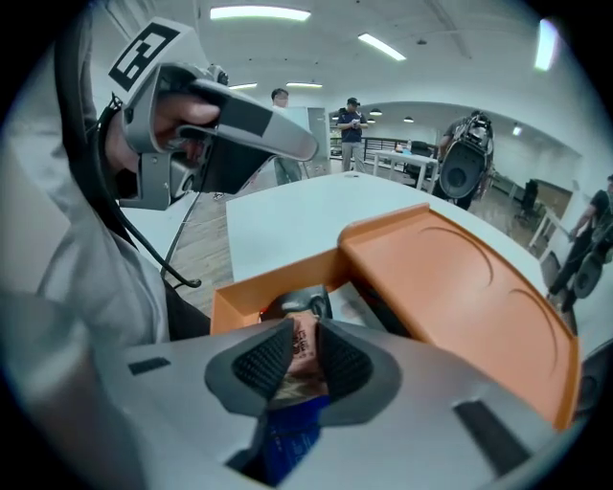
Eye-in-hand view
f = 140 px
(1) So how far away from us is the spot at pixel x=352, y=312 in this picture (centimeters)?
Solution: Depth: 12.2 cm.
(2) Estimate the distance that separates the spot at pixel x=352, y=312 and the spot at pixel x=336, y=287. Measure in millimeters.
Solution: ~35 mm
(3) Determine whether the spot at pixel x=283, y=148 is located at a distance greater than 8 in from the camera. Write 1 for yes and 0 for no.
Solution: 0
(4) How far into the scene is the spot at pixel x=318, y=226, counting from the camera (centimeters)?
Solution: Its depth is about 27.1 cm.
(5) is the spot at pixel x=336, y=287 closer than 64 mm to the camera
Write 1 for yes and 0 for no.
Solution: 0
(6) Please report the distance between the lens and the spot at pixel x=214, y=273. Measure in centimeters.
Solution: The depth is 126.1 cm.
